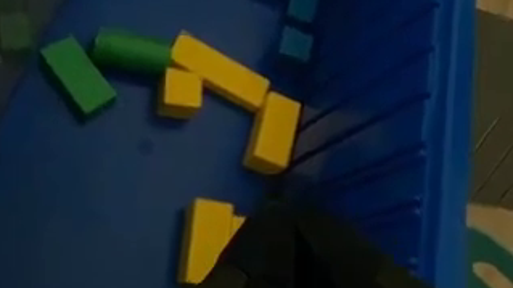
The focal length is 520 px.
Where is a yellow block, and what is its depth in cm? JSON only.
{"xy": [233, 81], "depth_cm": 44.0}
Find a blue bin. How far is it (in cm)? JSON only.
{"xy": [52, 250], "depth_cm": 36.2}
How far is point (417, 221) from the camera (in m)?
0.254
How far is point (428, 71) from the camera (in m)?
0.295
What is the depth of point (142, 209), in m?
0.395
